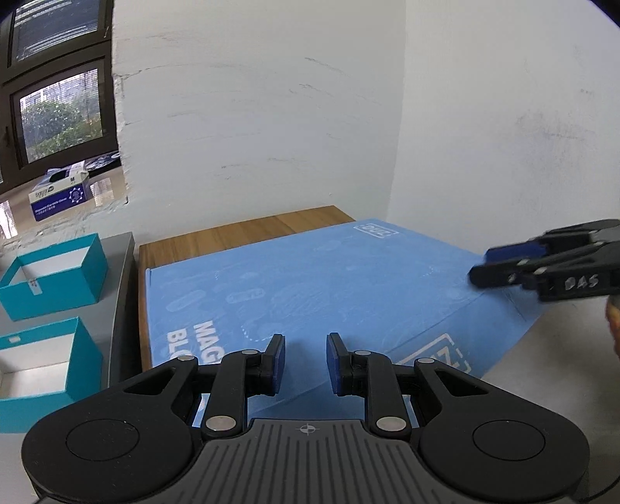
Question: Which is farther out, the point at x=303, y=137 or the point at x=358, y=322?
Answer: point at x=303, y=137

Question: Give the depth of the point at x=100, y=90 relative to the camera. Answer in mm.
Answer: 861

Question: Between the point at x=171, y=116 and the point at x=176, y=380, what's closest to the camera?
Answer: point at x=176, y=380

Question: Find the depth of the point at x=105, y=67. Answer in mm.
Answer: 810

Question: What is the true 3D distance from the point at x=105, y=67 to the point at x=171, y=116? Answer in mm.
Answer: 1017

